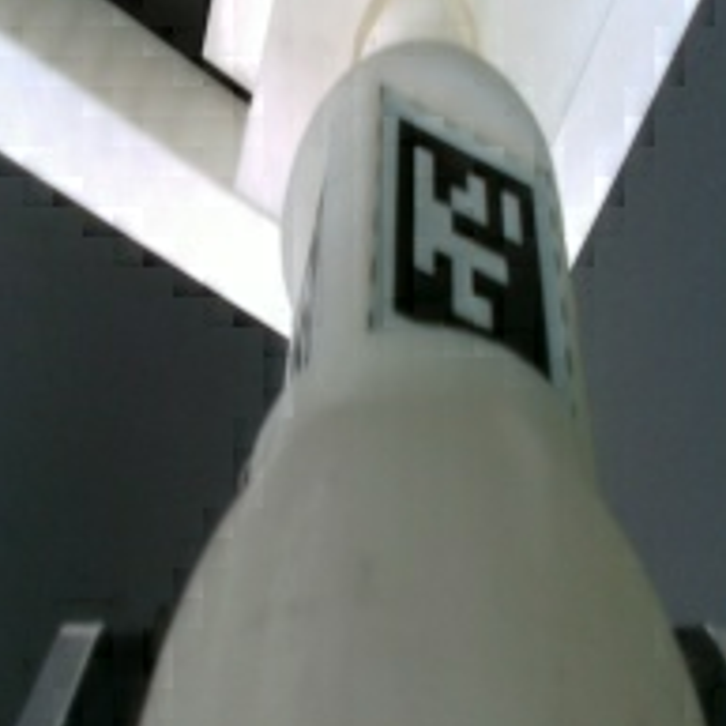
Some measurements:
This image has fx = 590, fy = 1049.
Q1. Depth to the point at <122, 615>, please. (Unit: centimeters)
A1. Maybe 27.9 centimeters.

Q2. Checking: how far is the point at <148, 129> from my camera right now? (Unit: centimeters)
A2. About 15.5 centimeters.

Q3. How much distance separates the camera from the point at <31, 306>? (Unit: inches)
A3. Maybe 8.4 inches.

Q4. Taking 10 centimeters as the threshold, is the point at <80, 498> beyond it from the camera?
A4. Yes.

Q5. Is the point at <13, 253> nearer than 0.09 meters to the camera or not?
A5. No.

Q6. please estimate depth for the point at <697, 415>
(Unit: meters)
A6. Around 0.228 meters.

